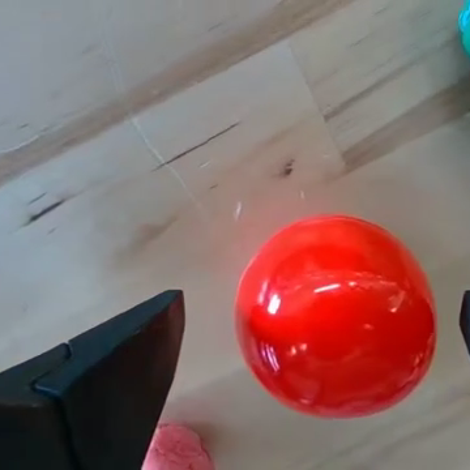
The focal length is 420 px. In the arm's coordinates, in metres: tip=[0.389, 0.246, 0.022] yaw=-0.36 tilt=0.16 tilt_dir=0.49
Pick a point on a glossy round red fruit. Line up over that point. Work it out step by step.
Glossy round red fruit: at (337, 313)
Where the gripper would land: (333, 312)
Error right in the image: about -0.001 m
Error up in the image: about 0.003 m
Image right, in the arm's axes = (cos(yaw), sin(yaw)) = (cos(-0.36), sin(-0.36)) = (0.936, -0.352)
Image up, in the arm's axes = (-sin(yaw), cos(yaw)) = (0.352, 0.936)
Move = error right * image right + error up * image up = -0.001 * (0.936, -0.352) + 0.003 * (0.352, 0.936) = (0.000, 0.003) m
New position = tip + move = (0.389, 0.246) + (0.000, 0.003) = (0.389, 0.249) m
Length of the move = sqrt(0.000^2 + 0.003^2) = 0.003 m
Already lined up (within 0.02 m)? 0.003 < 0.02, so yes
